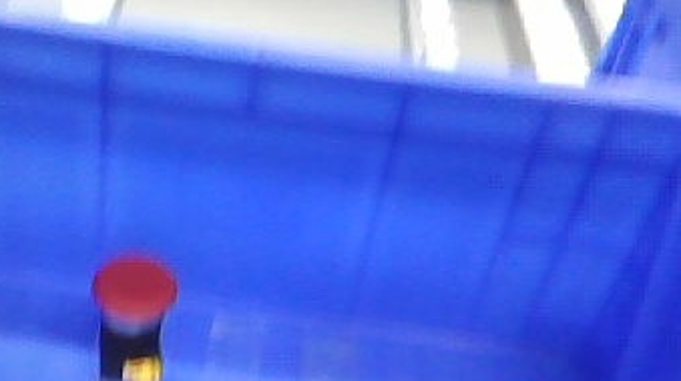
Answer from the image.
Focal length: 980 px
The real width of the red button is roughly 38 millimeters.
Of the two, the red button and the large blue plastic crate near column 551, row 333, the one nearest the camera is the red button.
